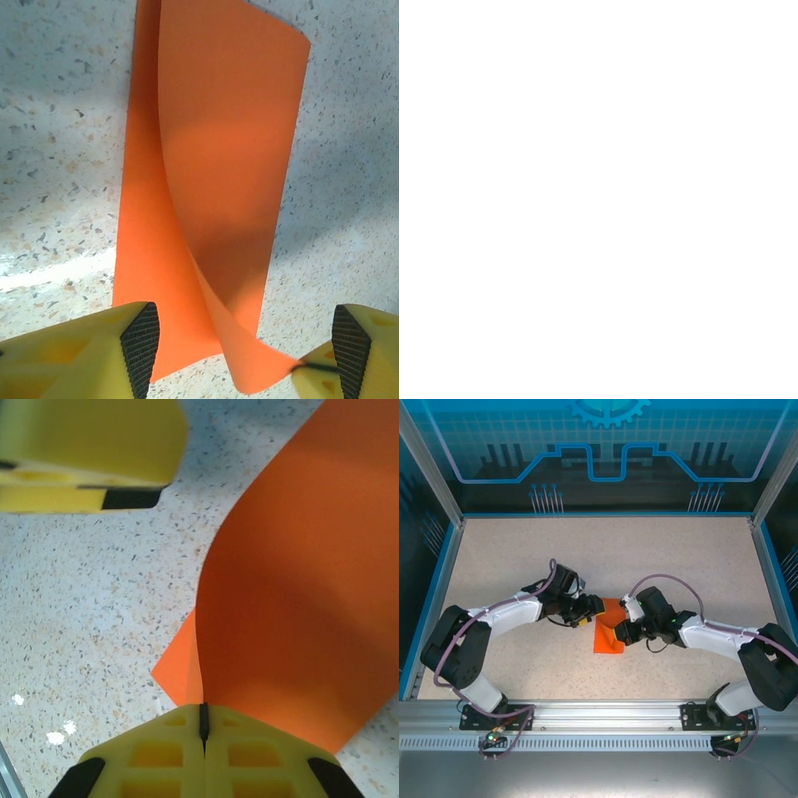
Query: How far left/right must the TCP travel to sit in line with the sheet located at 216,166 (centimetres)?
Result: left 1.5
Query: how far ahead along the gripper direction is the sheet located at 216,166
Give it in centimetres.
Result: 8.0
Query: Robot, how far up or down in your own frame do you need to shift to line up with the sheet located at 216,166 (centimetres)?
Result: up 1.5
